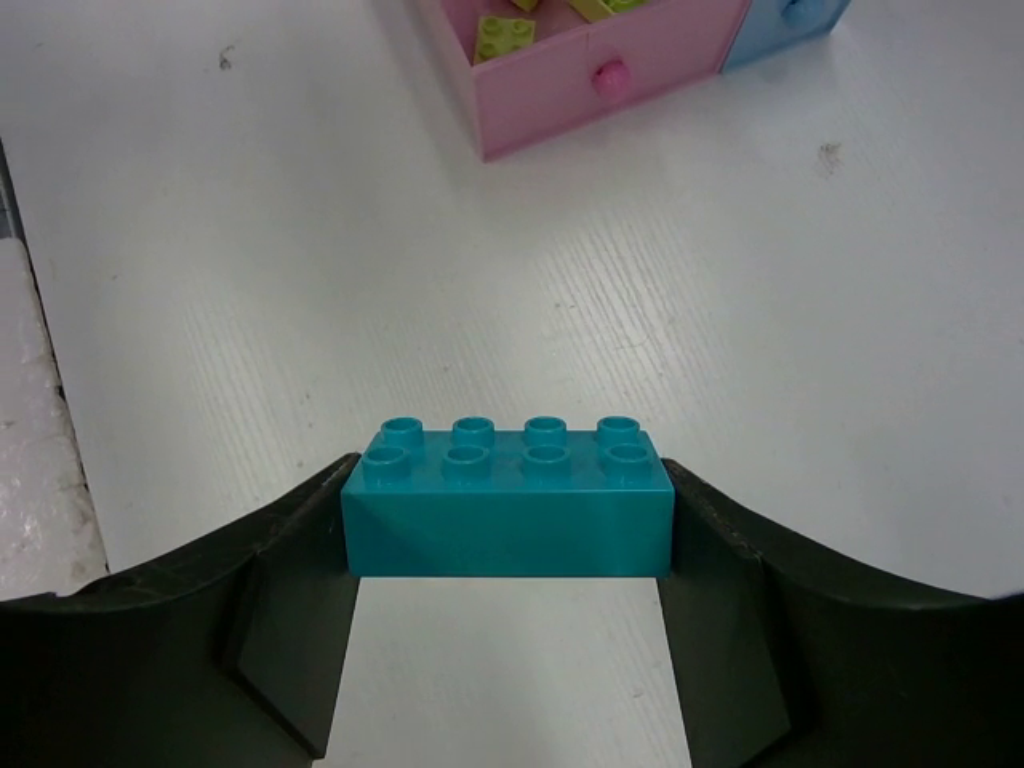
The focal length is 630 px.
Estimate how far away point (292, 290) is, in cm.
34.1
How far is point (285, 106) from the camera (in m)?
0.37
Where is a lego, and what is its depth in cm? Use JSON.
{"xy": [468, 500], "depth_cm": 11.8}
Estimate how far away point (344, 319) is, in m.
0.34
